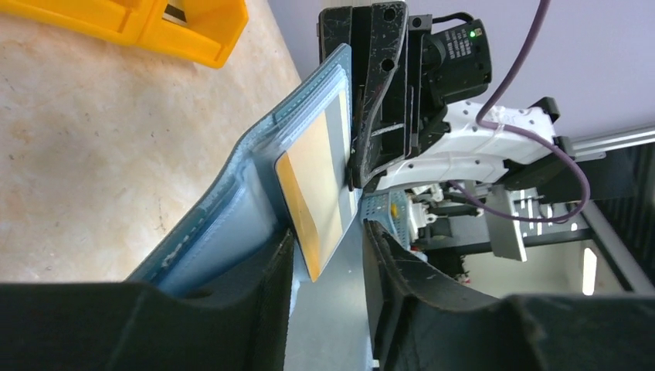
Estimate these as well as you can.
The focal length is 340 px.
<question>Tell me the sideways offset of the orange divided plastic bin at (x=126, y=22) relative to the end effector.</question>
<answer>left: 16.0 centimetres</answer>
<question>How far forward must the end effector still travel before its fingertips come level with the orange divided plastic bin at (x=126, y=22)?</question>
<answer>17.9 centimetres</answer>
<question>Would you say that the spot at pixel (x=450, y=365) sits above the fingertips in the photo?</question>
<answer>no</answer>
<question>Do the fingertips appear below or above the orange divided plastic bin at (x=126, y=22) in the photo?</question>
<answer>below</answer>
